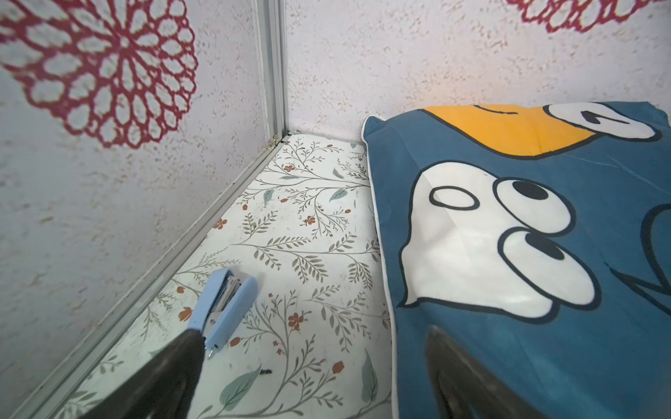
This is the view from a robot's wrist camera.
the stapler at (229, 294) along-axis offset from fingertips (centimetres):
8.5
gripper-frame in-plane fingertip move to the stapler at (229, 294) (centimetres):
left by 8.2; down by 6.4
